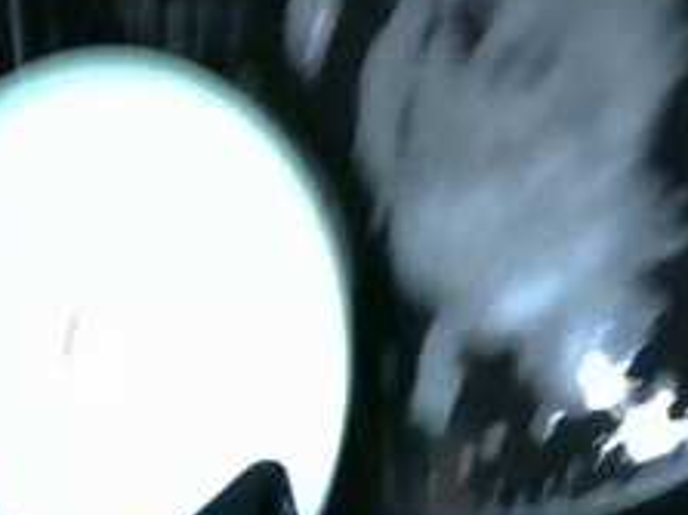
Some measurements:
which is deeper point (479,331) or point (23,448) point (23,448)
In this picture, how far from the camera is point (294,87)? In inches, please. 12.5 in
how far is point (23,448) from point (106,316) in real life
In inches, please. 2.4 in
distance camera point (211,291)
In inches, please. 13.4 in
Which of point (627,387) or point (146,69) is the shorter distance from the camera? point (627,387)
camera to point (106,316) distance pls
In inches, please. 14.5 in
